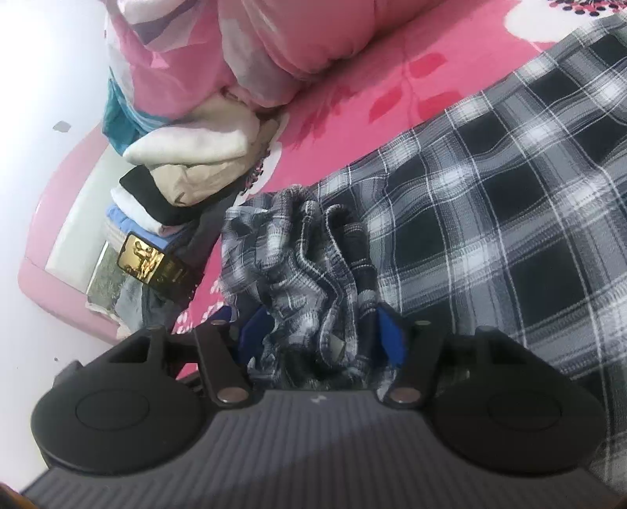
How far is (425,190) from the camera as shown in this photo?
0.193m

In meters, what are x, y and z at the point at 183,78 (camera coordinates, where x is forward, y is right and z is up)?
(0.339, -0.198, 0.250)

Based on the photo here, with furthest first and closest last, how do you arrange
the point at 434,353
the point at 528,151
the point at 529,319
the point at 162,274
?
the point at 162,274
the point at 528,151
the point at 529,319
the point at 434,353

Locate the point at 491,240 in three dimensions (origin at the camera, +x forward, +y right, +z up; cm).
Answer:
(13.8, 9.1, 0.6)

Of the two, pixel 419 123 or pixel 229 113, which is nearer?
pixel 419 123

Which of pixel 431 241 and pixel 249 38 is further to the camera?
pixel 249 38

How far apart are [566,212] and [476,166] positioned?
0.240 ft

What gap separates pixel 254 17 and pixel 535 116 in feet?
0.885

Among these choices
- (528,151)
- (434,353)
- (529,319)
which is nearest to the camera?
(434,353)

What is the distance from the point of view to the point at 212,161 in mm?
516

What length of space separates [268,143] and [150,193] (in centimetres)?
25.5

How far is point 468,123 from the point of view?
7.44 inches

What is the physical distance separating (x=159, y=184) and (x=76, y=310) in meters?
0.954

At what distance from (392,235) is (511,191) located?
3.39 inches

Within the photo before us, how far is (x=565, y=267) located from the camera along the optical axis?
3.86 inches

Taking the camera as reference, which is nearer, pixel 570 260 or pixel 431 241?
pixel 570 260

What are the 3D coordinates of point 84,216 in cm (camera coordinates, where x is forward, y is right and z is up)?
(87.8, -93.0, 13.5)

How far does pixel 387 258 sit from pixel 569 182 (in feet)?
0.410

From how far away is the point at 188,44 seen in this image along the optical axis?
284 mm

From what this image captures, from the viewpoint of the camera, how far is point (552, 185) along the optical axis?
0.386 feet

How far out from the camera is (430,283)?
158 mm

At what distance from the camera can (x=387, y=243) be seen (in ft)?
0.645

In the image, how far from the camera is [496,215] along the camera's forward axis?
0.142 metres
